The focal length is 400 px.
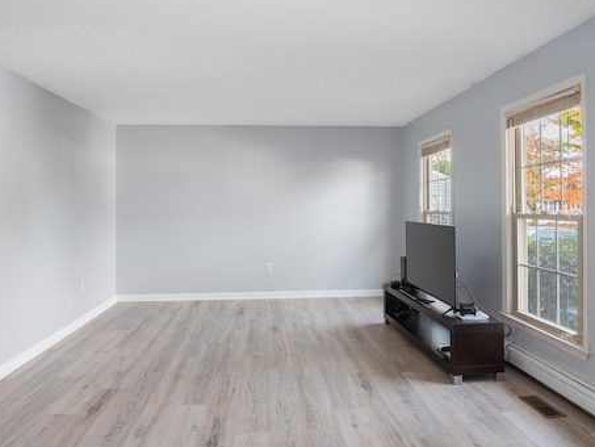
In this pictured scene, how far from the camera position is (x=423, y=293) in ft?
13.0

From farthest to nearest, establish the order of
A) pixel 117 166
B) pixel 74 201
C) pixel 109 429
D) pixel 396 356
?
1. pixel 117 166
2. pixel 74 201
3. pixel 396 356
4. pixel 109 429

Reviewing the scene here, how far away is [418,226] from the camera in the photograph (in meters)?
3.93

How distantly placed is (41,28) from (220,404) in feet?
8.45

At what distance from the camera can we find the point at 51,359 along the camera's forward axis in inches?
132

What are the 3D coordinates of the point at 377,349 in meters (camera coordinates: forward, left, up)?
(3.57, -0.71, -1.11)

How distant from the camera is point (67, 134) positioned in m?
4.16

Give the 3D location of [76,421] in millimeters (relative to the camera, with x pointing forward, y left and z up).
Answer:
(2342, 1289, -1157)

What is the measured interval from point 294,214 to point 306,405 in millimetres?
3354

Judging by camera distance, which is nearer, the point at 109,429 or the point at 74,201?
the point at 109,429

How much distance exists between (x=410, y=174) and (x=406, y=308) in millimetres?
2053

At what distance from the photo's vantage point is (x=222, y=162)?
555 cm

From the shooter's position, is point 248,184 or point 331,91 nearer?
point 331,91

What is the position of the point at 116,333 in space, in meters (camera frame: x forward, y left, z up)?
(4.06, 1.83, -1.11)

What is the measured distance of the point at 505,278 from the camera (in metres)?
3.22

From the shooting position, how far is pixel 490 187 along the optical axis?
3456 mm

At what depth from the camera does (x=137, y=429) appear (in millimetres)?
2252

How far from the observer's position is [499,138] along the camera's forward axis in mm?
3304

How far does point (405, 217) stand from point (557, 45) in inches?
126

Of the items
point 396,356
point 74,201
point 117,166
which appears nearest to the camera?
point 396,356

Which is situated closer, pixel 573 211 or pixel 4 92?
pixel 573 211

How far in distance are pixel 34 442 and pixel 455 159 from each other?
13.1 feet

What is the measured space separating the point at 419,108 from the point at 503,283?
7.57 feet
